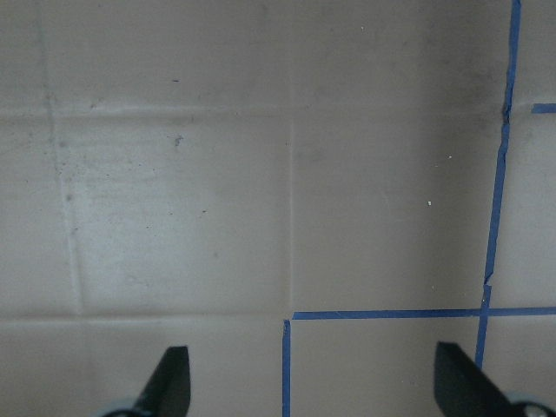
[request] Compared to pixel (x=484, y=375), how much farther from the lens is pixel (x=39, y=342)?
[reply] About 14.2 inches
